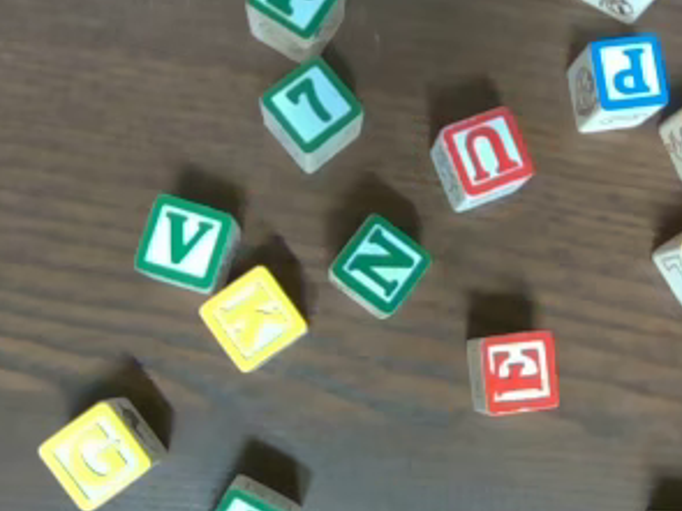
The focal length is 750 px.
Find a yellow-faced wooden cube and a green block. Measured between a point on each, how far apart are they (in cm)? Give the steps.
Yellow-faced wooden cube: at (105, 449), depth: about 27.4 cm
Green block: at (377, 271), depth: about 29.1 cm
Offset in the image plane: about 11.9 cm
Depth offset = 29.1 - 27.4 = 1.7 cm
Straight-line distance = sqrt(offset in the image plane^2 + depth offset^2) = sqrt(11.9^2 + 1.7^2) = 12.0 cm
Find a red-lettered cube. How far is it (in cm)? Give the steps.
Location: (482, 156)
Edge pixels: (466, 121), (497, 198)
Size in the image = sqrt((497 - 466)^2 + (198 - 121)^2) = 83 px
Real size: about 3.3 cm
Distance = focal length * real size / size in the image = 750 * 3.3 / 83 = 29.8 cm
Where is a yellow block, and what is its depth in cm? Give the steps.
Location: (255, 320)
Edge pixels: (230, 287), (277, 353)
Size in the image = sqrt((277 - 230)^2 + (353 - 287)^2) = 81 px
Real size: about 3.0 cm
Distance = focal length * real size / size in the image = 750 * 3.0 / 81 = 27.8 cm
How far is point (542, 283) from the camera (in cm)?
33.0
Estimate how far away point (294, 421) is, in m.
0.313
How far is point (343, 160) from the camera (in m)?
0.323
